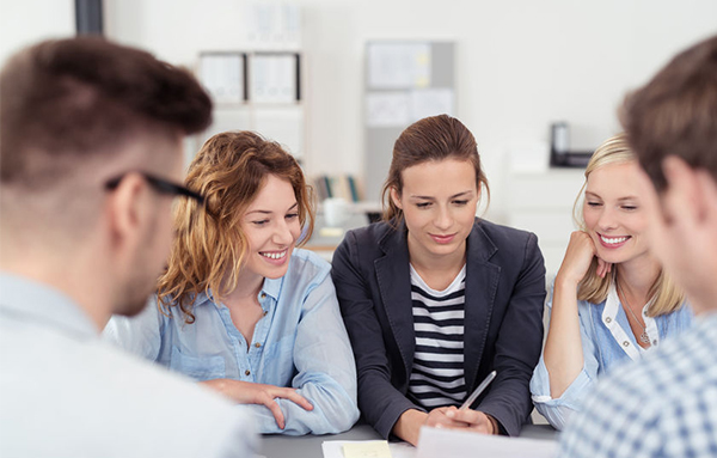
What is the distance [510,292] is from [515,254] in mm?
101

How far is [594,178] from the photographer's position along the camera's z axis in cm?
167

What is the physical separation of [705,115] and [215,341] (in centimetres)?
123

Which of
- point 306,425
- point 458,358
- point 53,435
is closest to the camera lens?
point 53,435

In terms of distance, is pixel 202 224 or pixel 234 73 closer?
pixel 202 224

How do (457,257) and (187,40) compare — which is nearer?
(457,257)

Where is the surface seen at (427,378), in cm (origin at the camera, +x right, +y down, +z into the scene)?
(18, 39, 182)

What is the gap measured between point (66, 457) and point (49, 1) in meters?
5.57

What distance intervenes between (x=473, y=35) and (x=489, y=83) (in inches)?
15.6

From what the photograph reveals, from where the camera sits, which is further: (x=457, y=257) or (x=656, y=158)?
(x=457, y=257)

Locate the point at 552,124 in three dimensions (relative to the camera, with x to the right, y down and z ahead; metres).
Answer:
(1.51, -0.81, 5.39)

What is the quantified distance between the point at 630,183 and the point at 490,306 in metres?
0.45

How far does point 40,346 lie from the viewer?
0.68 meters

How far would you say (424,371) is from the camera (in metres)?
1.81

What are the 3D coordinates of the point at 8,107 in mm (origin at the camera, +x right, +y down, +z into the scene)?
(-372, -130, 738)

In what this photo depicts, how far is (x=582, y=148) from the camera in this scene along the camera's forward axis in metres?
5.55

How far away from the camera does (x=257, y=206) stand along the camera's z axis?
1617 mm

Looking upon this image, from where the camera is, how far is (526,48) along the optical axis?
5492mm

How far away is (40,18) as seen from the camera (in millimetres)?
5379

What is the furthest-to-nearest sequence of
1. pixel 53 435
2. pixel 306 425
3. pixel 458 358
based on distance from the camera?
pixel 458 358
pixel 306 425
pixel 53 435

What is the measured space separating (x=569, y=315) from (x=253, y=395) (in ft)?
2.43

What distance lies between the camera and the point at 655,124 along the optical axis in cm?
71

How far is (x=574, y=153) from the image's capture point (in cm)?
529
